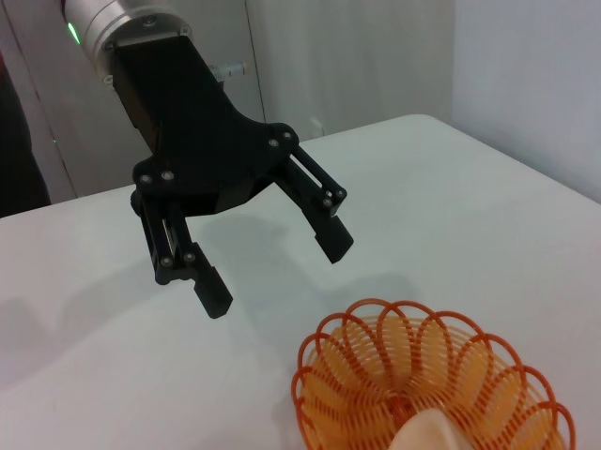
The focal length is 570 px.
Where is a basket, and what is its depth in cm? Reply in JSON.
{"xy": [406, 360], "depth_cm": 36.9}
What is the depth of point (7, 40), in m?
1.64
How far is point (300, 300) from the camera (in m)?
0.48
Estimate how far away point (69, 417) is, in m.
0.39
